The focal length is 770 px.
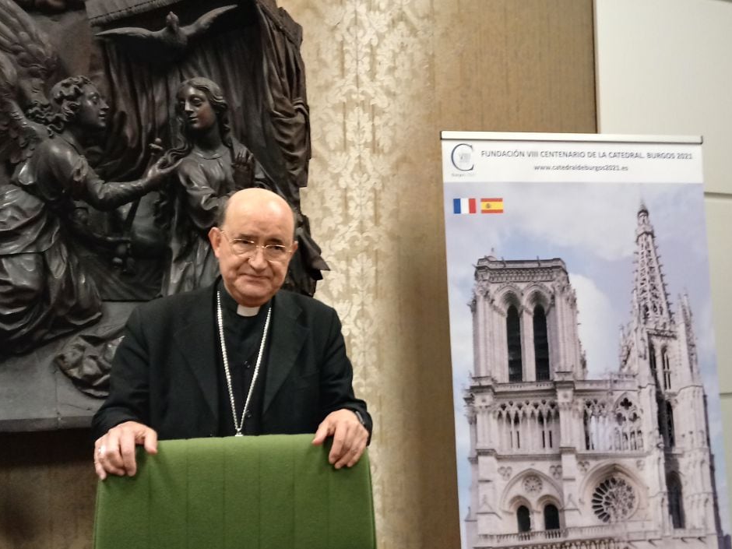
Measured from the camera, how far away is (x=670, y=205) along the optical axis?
2980 mm

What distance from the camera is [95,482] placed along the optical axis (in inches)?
103

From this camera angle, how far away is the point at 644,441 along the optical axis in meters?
2.79

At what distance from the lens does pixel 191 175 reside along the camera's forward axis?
2502mm

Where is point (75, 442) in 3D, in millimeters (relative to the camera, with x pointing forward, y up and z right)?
(2578, -571, -988)

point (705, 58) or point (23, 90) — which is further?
point (705, 58)

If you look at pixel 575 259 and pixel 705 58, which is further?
pixel 705 58

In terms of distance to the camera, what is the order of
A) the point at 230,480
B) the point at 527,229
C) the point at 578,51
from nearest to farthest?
the point at 230,480 → the point at 527,229 → the point at 578,51

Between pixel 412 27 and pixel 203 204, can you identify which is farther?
pixel 412 27

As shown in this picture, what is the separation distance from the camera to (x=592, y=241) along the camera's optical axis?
9.51ft

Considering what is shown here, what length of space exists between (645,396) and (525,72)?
147cm

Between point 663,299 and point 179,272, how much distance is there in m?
1.79

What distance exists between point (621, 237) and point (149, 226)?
1.73 metres

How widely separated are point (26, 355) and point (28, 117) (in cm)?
76

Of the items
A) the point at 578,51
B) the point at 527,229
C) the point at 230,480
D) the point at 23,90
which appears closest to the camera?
the point at 230,480

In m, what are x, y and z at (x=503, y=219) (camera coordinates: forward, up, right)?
(2.82, 0.20, 0.50)

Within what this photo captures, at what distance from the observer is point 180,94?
2.53m

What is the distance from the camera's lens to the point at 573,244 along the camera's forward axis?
113 inches

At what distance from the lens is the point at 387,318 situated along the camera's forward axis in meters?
3.12

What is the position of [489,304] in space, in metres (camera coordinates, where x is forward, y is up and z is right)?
(2.79, -0.11, 0.45)

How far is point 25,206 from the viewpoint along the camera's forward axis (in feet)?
7.85

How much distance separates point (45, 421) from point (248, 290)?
3.62 ft

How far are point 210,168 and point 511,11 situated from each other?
1618 mm
